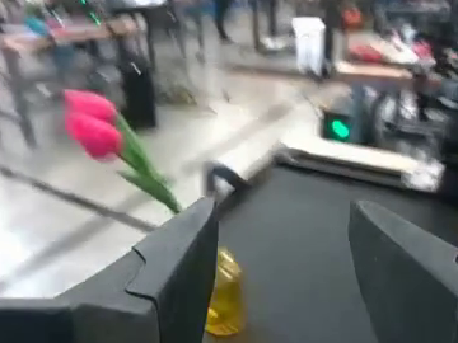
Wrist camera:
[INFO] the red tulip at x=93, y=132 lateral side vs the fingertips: Left.
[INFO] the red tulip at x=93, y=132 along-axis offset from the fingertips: 24.7cm.
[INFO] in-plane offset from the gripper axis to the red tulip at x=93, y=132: 14.9cm to the left, 5.5cm down.
